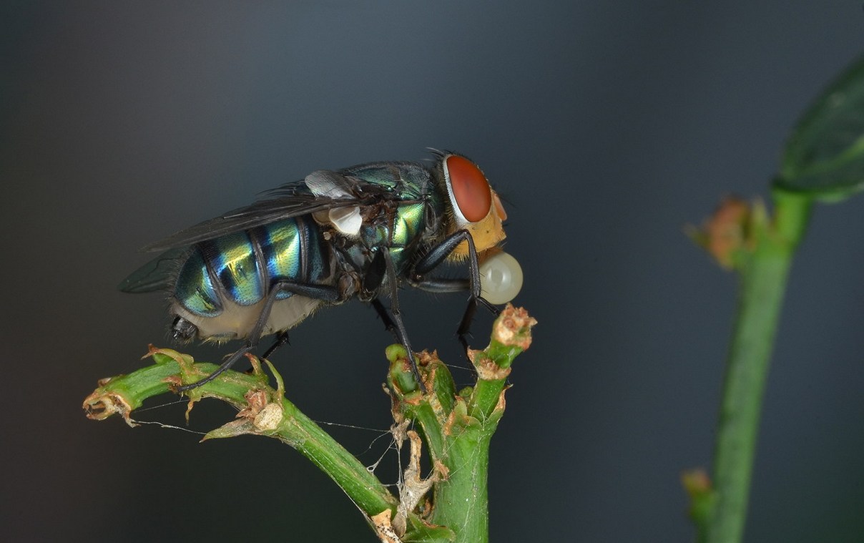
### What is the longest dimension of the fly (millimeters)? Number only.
11

